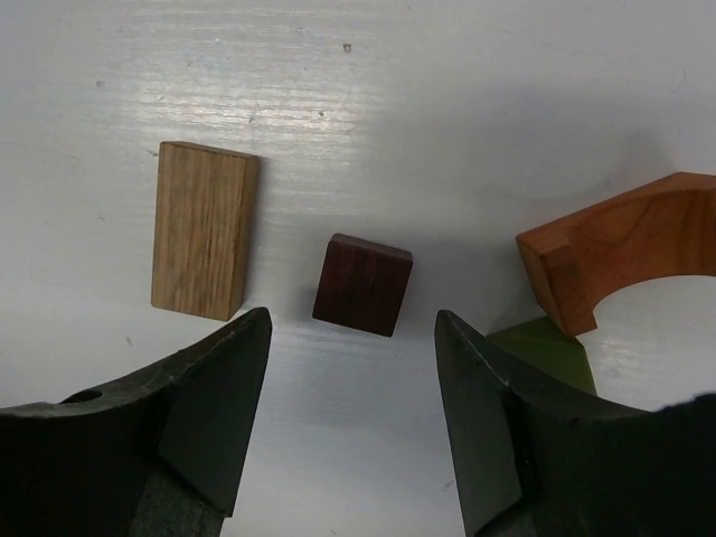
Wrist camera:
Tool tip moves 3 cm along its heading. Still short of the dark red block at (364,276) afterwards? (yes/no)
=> No
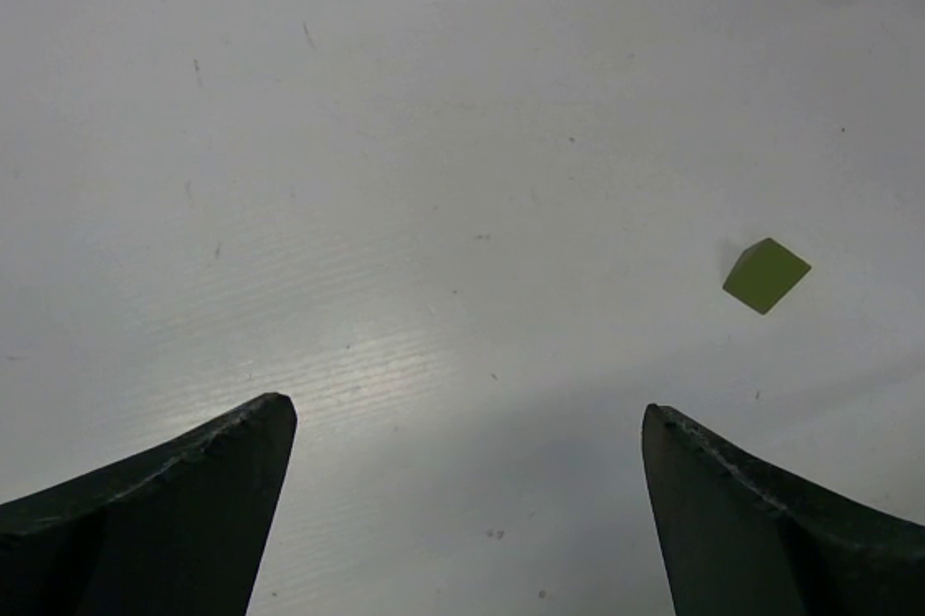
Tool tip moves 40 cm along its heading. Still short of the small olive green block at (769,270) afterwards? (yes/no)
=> No
